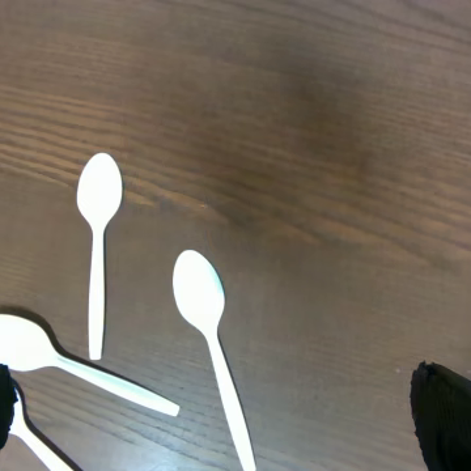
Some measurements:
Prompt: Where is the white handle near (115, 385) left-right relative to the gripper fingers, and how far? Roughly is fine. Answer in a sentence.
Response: The horizontal offset in the image from the tool tip to the white handle near (115, 385) is 3 inches to the left.

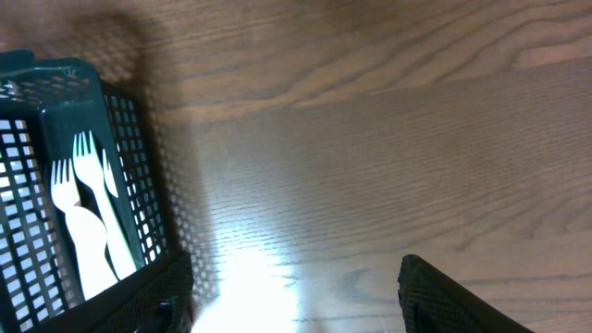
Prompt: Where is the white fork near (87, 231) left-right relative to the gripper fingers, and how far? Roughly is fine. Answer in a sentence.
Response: The horizontal offset in the image from the tool tip to the white fork near (87, 231) is 8 inches to the left.

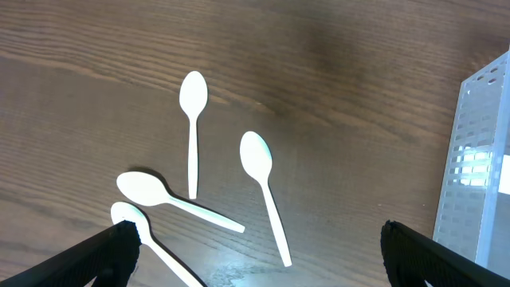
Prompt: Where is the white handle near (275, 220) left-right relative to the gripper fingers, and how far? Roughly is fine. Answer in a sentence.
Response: The horizontal offset in the image from the tool tip to the white handle near (275, 220) is 1 inch to the right.

